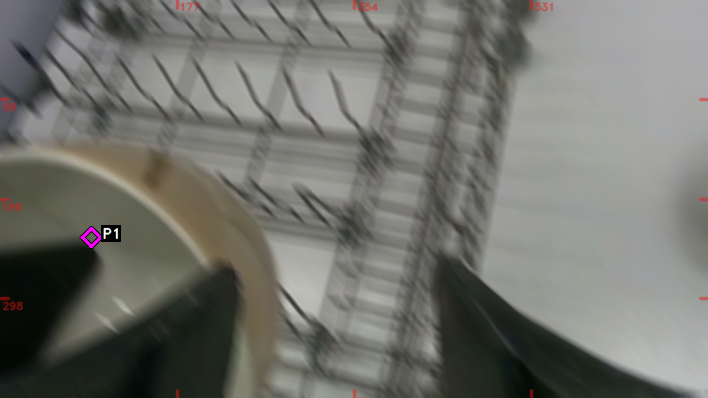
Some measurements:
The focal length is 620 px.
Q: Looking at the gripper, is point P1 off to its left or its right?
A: left
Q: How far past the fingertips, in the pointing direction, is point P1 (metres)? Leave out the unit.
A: 0.052
